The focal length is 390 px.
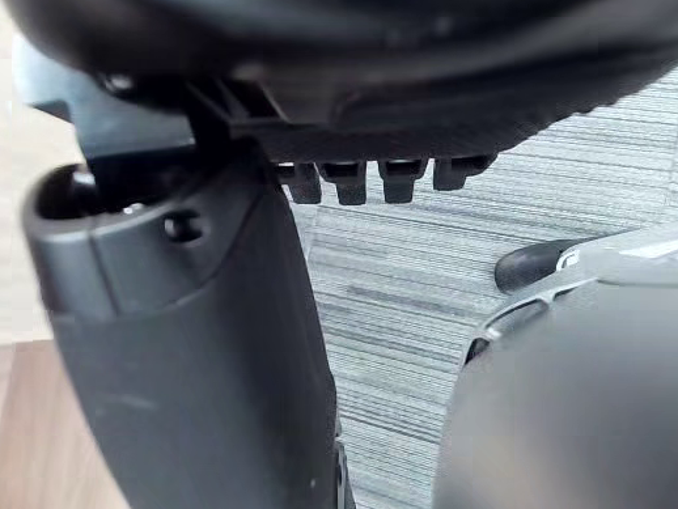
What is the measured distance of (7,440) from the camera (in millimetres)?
654

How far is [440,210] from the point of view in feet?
1.874

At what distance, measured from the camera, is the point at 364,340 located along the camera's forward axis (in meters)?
0.588

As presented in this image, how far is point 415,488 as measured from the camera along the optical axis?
0.552m

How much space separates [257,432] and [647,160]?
622 mm

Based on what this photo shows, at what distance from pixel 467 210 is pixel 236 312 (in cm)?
54.6

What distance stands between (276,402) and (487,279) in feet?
1.727

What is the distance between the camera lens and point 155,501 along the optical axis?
2.57 inches

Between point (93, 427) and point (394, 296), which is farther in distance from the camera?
point (394, 296)

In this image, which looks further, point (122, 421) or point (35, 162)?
point (35, 162)

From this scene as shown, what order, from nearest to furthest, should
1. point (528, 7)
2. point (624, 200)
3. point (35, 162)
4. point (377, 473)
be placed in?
1. point (528, 7)
2. point (35, 162)
3. point (624, 200)
4. point (377, 473)

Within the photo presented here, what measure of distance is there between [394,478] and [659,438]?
1.800 feet

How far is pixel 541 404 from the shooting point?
0.121 meters

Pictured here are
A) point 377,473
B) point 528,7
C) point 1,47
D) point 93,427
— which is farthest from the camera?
point 377,473

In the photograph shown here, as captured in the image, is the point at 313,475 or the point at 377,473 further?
the point at 377,473

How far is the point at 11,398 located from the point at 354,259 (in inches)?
23.81

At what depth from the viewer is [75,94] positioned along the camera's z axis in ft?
0.165

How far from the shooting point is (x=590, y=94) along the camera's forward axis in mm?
54

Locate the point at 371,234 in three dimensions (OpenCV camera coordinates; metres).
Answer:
(0.050, -0.030, 0.598)

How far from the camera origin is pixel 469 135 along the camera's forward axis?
6.7 cm

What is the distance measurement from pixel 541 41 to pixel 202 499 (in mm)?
81

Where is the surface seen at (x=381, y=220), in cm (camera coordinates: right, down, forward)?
(6.6, -5.2, 59.6)

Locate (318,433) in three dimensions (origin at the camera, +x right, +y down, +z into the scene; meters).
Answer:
(-0.004, 0.036, 0.079)
